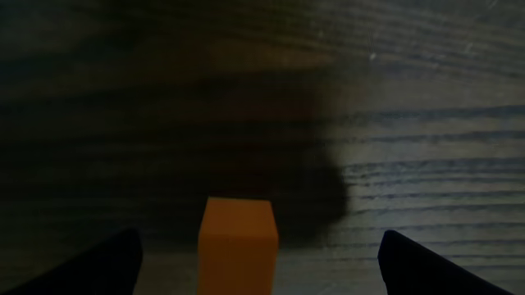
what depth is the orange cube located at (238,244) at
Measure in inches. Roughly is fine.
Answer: 3 in.
